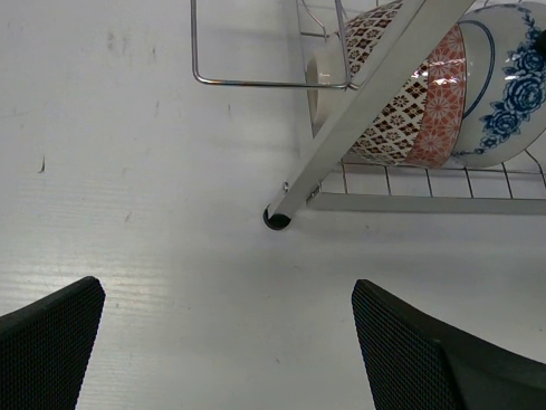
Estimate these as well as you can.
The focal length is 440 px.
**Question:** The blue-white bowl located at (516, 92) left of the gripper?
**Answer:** No

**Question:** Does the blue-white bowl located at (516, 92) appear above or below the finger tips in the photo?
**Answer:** Above

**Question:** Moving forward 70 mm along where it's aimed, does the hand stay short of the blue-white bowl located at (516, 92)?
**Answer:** Yes

